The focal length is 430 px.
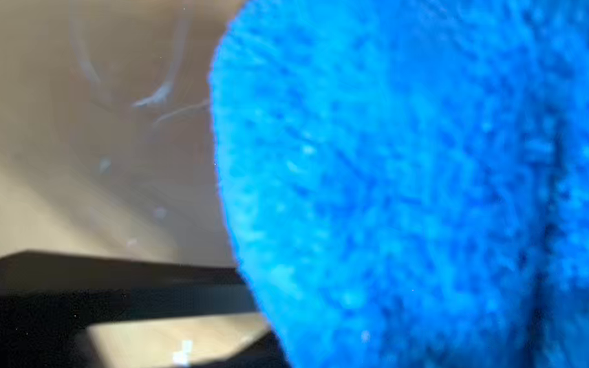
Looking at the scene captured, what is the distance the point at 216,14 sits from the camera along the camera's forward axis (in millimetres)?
171

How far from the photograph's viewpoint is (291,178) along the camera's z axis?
0.222 feet

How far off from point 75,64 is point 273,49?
200mm

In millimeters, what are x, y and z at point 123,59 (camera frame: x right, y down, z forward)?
(-71, -52, 214)

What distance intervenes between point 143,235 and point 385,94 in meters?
0.174

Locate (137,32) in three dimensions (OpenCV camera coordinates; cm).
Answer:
(-6.3, -6.1, 20.5)

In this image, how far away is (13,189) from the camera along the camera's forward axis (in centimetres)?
29.7

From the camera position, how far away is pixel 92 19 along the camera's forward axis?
23.0 cm

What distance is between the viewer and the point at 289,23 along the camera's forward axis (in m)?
0.067

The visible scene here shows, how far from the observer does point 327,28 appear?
6.3 centimetres

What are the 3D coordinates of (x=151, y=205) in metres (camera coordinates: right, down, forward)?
(-0.055, 0.007, 0.208)

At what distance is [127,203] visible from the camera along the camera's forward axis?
0.724ft

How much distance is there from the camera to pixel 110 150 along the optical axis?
8.87 inches

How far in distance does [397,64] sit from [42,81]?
25.2 cm

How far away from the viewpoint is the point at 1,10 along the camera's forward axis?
0.297 m

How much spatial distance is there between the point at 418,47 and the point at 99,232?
0.211m

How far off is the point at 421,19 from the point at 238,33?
1.27 inches
